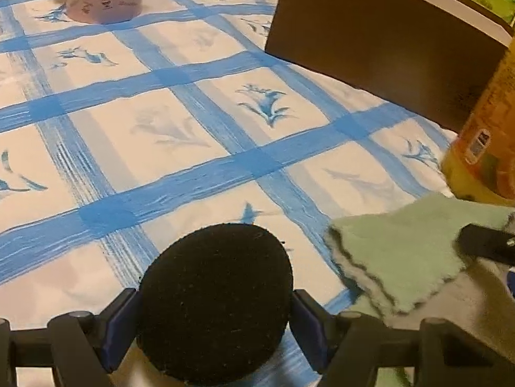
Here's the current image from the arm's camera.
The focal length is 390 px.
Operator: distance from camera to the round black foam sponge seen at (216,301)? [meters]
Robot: About 0.136 meters from the camera.
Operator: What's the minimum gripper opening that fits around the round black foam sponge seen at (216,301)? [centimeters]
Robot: I'd put it at 5.6 centimeters.
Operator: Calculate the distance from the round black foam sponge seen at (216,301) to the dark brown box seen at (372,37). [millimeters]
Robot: Somewhere around 318 millimeters.
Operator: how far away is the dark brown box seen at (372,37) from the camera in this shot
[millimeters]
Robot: I'd estimate 335 millimeters.
